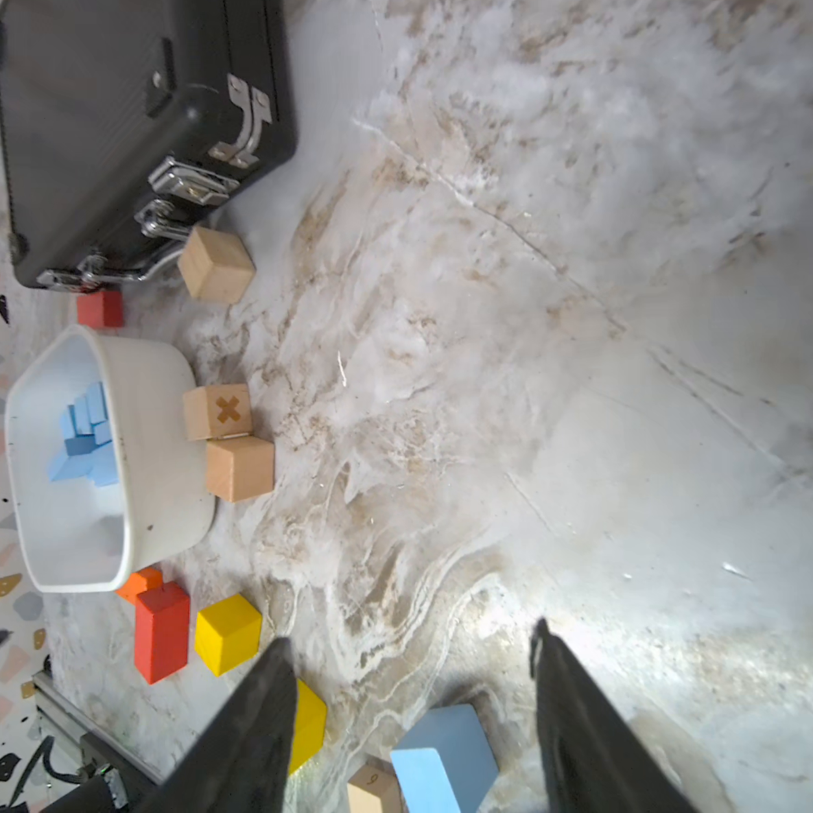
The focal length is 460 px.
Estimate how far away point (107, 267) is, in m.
0.350
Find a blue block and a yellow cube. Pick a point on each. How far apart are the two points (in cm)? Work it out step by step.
Blue block: at (449, 739), depth ≈ 19.6 cm
Yellow cube: at (228, 633), depth ≈ 29.1 cm
Offset in the image plane ≈ 13.3 cm
Depth offset = 29.1 - 19.6 = 9.5 cm
Straight-line distance = √(offset in the image plane² + depth offset²) = √(13.3² + 9.5²) = 16.3 cm
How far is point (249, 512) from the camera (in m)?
0.311
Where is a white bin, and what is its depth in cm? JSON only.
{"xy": [158, 459], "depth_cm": 29.1}
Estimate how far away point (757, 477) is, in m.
0.144
